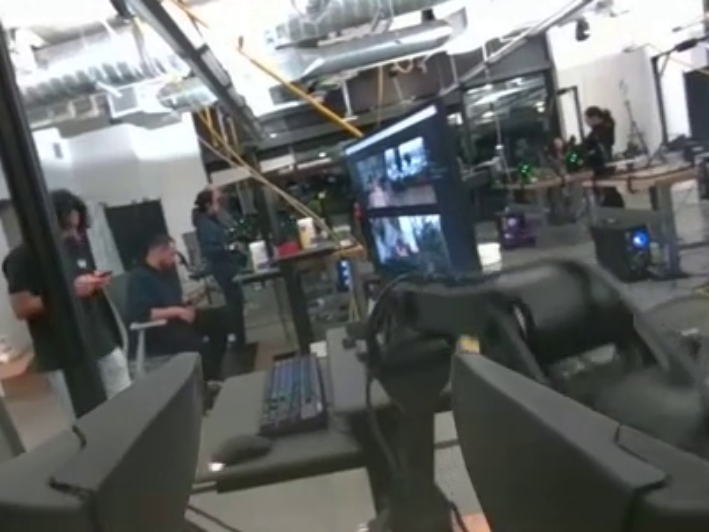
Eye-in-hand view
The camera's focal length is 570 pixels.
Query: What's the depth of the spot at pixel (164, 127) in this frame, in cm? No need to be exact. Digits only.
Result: 545
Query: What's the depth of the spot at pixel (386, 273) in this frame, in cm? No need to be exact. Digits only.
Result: 149
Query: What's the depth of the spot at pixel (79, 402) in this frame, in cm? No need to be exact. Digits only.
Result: 65
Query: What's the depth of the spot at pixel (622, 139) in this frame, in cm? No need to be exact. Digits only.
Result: 593
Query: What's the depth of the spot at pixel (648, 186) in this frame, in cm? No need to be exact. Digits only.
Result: 533
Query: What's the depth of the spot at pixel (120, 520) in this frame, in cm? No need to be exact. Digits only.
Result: 6
